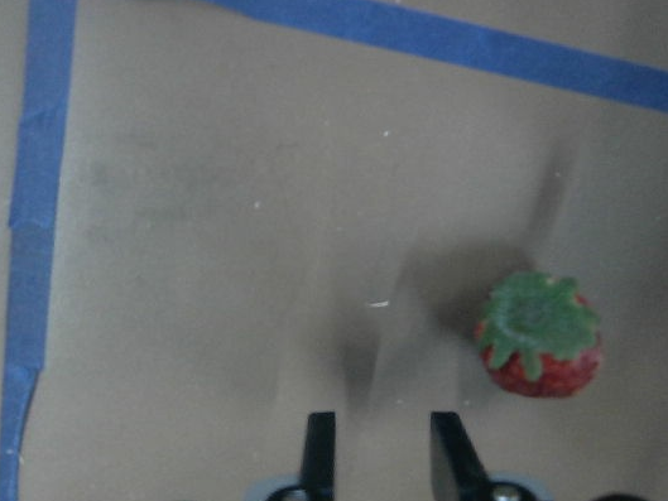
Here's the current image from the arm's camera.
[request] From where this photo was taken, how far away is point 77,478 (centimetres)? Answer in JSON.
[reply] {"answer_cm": 17.0}
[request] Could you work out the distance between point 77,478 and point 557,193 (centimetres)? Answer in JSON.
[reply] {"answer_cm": 15.8}
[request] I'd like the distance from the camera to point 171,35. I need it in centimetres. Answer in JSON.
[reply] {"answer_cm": 13.5}
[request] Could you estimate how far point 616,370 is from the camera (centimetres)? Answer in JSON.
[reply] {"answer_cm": 17.9}
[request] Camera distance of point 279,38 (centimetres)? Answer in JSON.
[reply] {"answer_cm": 13.7}
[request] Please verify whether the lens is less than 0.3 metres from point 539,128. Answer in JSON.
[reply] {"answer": true}
